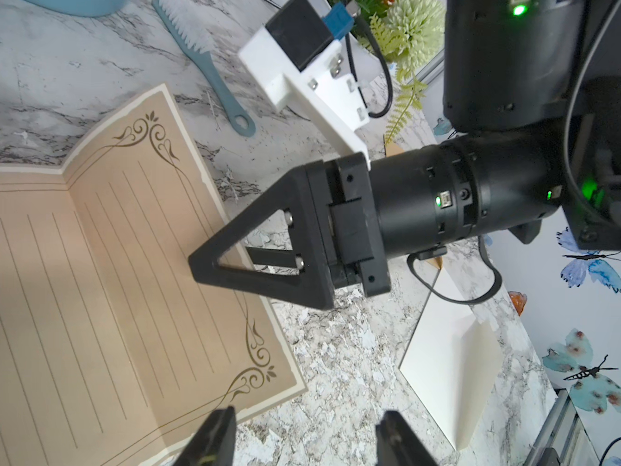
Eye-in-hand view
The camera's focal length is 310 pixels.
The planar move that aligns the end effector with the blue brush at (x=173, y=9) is 14 centimetres to the left and 15 centimetres up.
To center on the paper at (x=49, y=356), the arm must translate left.
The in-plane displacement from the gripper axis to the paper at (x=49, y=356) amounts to 14 centimetres to the left and 4 centimetres down.
